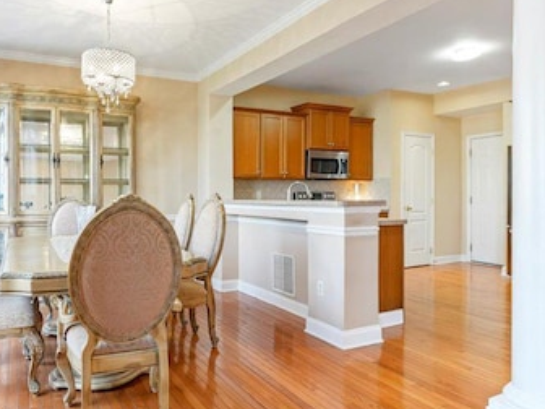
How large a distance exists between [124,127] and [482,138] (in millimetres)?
5527

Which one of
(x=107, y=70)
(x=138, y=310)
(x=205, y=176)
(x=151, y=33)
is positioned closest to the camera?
(x=138, y=310)

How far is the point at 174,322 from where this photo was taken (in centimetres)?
379

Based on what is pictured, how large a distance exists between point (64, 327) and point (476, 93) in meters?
6.30

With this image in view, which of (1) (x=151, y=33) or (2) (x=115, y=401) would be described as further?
(1) (x=151, y=33)

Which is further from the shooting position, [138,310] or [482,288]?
[482,288]

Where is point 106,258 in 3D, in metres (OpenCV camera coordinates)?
(-0.71, 0.23, 1.77)

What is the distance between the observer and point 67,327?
80.7 inches

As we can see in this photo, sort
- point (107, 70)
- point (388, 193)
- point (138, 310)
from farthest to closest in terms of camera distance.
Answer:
point (388, 193) > point (107, 70) > point (138, 310)

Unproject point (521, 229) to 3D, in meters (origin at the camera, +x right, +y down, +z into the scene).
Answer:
(1.19, 0.12, 2.28)

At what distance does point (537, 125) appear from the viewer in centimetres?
220

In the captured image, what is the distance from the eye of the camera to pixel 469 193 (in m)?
7.43

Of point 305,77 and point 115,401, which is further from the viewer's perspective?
point 305,77

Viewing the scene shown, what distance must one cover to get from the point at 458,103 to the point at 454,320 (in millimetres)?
3912

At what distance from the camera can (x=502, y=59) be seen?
519cm

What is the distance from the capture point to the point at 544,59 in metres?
2.19

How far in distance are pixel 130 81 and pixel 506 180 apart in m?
5.43

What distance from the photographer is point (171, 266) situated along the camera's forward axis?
1945 mm

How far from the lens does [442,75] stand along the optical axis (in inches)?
231

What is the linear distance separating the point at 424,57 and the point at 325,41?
2035 millimetres

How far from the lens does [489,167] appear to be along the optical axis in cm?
717

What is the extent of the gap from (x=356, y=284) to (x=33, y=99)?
11.9 feet

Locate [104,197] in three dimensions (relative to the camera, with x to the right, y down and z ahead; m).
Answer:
(-1.94, -0.09, 4.80)
